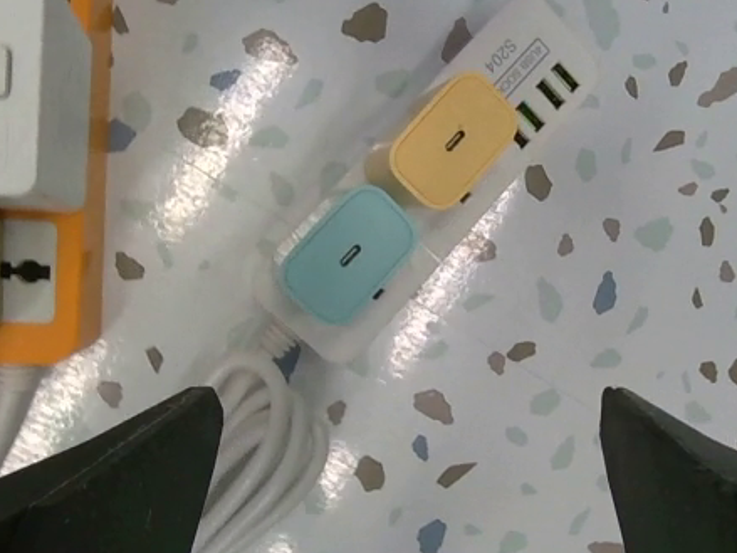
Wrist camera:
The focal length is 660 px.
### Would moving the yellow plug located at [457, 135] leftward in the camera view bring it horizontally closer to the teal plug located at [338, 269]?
yes

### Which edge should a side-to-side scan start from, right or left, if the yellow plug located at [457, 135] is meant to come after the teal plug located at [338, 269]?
left

